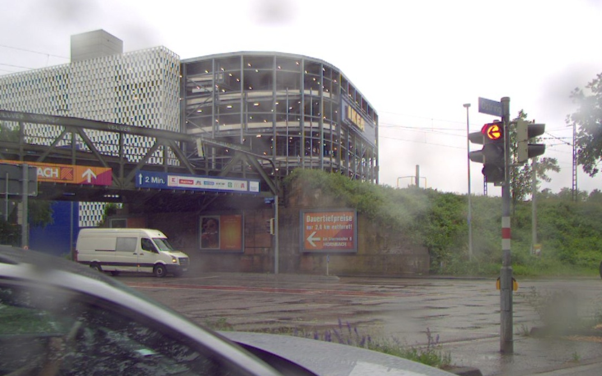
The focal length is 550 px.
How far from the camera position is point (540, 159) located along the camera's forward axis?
44.8 metres

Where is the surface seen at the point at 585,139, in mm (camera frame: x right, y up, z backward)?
(26919, 4217, -56591)

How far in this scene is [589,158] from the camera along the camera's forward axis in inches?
2207

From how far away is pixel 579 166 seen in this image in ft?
184

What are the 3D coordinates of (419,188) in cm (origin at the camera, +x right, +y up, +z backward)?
(944, -16, -4635)

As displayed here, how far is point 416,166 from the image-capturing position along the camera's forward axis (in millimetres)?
47477

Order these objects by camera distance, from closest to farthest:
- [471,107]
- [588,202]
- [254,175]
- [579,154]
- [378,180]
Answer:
[471,107] → [254,175] → [378,180] → [579,154] → [588,202]

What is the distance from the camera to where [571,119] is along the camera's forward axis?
57564 millimetres

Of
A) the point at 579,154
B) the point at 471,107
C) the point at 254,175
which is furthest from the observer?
the point at 579,154

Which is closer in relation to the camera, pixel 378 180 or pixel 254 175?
pixel 254 175

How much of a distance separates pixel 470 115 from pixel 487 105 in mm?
277

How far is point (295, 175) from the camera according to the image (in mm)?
39273

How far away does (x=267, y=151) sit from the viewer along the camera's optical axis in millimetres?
79328

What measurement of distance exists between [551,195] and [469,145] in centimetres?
5498

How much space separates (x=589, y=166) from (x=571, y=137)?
7.13 meters

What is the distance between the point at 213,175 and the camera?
36.5 metres

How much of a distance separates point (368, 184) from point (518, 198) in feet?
43.3

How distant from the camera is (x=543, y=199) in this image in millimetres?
56093

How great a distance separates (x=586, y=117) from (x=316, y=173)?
3159cm

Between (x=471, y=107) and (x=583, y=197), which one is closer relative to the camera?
(x=471, y=107)

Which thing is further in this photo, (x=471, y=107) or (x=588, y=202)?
(x=588, y=202)

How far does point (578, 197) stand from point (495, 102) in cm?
5791

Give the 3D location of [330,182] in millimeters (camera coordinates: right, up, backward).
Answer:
(1894, 261, -38309)
